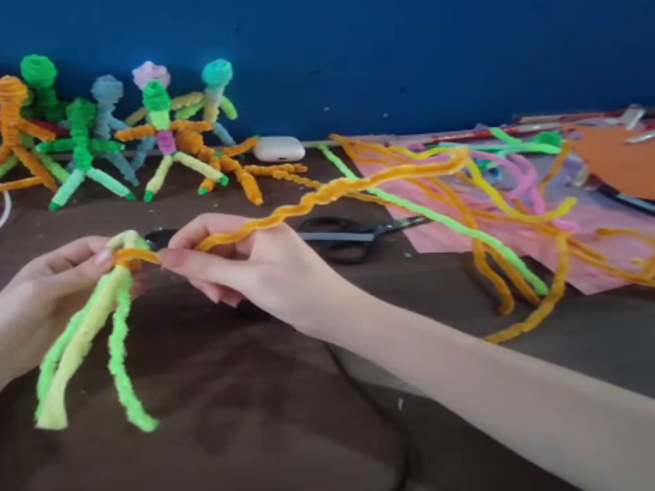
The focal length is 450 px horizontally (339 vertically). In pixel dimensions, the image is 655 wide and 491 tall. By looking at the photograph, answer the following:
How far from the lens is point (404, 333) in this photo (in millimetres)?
247

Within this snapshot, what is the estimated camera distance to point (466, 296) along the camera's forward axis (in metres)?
0.39

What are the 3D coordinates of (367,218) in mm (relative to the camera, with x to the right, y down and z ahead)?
(31, -33, 428)

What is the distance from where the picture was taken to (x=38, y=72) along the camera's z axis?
0.30 metres

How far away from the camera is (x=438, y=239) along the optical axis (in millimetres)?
433

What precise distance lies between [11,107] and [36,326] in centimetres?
24.6

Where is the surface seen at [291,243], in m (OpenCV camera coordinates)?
(-0.019, -0.002, 0.247)

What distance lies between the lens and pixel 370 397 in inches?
11.63

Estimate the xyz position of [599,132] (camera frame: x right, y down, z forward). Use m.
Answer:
(0.277, -0.166, 0.599)

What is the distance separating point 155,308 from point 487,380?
19.2cm

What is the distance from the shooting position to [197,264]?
231mm

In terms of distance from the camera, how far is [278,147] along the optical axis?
0.47 meters

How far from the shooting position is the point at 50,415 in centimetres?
17.8

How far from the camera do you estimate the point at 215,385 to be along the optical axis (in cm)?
26.9

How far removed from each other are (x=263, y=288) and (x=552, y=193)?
15.17 inches
